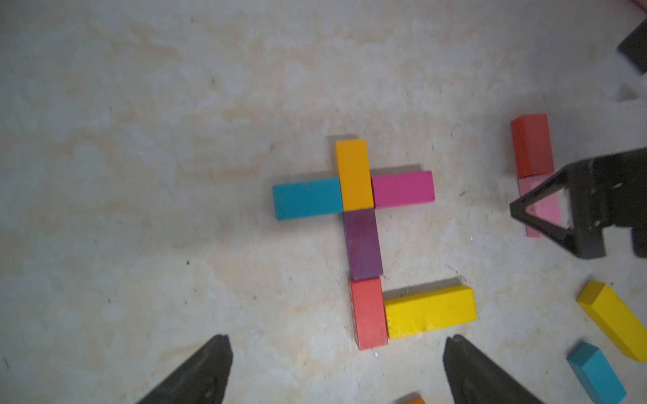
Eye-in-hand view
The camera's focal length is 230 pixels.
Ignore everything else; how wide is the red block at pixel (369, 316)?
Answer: 2.8 centimetres
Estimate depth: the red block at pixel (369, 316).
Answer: 20.2 centimetres
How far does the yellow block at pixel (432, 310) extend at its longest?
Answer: 8.7 centimetres
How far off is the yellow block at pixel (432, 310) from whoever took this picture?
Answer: 21.0 centimetres
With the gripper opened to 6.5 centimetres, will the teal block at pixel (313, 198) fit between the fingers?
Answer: yes
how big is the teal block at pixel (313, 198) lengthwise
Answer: 5.9 centimetres
